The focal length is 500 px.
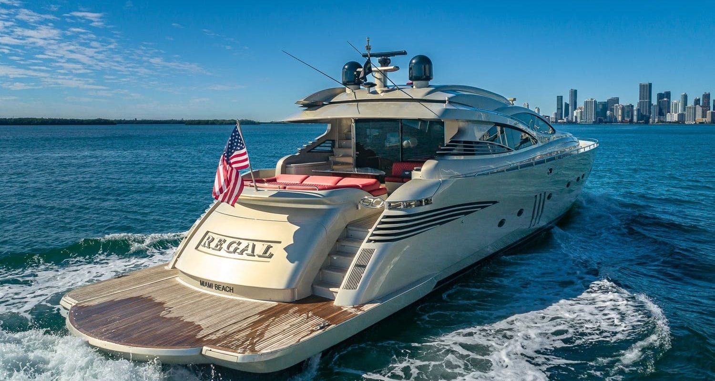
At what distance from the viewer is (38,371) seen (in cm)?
565

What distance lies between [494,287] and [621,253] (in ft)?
14.1

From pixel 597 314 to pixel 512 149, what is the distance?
3.99 m

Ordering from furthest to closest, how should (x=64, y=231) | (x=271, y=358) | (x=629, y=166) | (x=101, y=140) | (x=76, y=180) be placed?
(x=101, y=140), (x=629, y=166), (x=76, y=180), (x=64, y=231), (x=271, y=358)

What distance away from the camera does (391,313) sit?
7.08m

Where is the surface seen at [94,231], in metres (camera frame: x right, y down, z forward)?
(-7.68, 1.20, 14.65)

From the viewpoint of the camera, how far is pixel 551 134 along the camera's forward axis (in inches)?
526

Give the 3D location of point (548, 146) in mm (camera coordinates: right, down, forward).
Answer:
(4693, -1081, 12297)

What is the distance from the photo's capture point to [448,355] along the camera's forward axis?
656 cm

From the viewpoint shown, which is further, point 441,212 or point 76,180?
point 76,180

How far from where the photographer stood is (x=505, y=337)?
278 inches

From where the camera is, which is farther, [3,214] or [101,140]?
[101,140]

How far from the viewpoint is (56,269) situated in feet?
34.0

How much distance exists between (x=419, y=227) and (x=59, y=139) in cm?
8505

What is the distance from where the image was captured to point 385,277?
7055 millimetres

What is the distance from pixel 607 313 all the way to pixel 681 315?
1.16 metres

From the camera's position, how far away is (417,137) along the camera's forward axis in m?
9.88

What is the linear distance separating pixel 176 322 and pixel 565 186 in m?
10.4

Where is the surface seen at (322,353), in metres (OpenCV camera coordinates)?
(-0.45, 2.10, 6.48)

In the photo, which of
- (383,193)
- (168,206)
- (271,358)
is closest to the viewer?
(271,358)

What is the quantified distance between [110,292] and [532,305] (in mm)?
6524

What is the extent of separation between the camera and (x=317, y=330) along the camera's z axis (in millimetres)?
5969

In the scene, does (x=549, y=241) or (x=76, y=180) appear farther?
(x=76, y=180)
